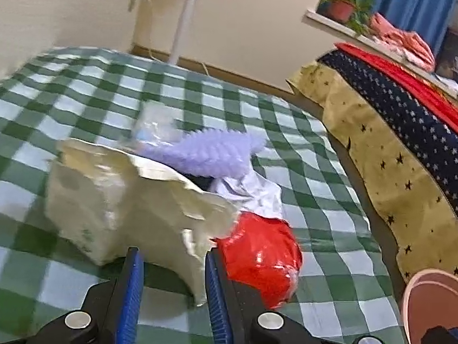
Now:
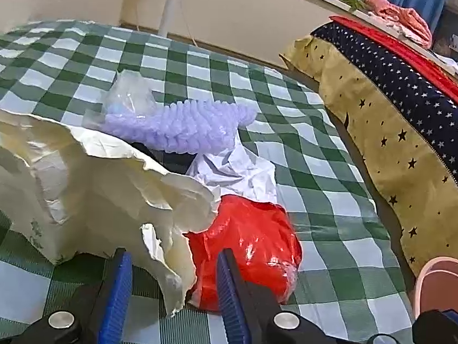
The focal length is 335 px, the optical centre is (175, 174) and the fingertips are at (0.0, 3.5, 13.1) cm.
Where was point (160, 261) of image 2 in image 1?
[197, 259]
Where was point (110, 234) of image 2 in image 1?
[146, 239]
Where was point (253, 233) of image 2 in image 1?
[263, 242]
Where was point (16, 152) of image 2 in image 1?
[86, 173]
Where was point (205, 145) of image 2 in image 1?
[225, 170]
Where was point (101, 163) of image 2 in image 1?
[151, 183]
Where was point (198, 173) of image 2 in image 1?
[217, 192]
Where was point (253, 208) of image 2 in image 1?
[263, 222]
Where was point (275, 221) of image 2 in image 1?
[281, 233]
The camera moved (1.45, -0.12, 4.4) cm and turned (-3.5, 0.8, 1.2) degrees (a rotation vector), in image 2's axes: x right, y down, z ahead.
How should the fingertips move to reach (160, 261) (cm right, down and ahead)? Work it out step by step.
Match in image 1: (197, 259)
Lens distortion: small
With the camera's turn undone = (197, 259) rotated by (3.5, -0.8, -1.2) degrees = (194, 237)
Disparity in x = 194 - 160 = 34 px
Pixels from centre = 194 - 175 = 19 px
Depth = (focal length * move right - pixels from centre * move ahead) / disparity = (335 * 1.45 - 19 * 4.4) / 34 = (485.75 - 83.6) / 34 = 402.15 / 34 = 11.8 cm
Right of the camera = (x - centre x) * depth / focal length = (160 - 175) * 11.8 / 335 = -0.5 cm
Down from the camera = (y - centre y) * depth / focal length = (261 - 174) * 11.8 / 335 = 3.1 cm
Offset = (right, down, depth) - fingertips = (-0.5, 3.1, 11.8) - (0.0, 3.5, 13.1) = (-0.5, -0.4, -1.3) cm
Between the fingers? yes
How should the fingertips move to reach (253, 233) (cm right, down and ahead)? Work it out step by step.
Match in image 1: (263, 242)
Lens distortion: too large to triangulate
Depth by eye ~ 18.5 cm
Right of the camera ~ 4.5 cm
Down from the camera ~ 3.4 cm
Offset = (right, down, depth) - fingertips = (4.5, 3.4, 18.5) - (0.0, 3.5, 13.1) = (4.5, -0.1, 5.4) cm
Between the fingers? no
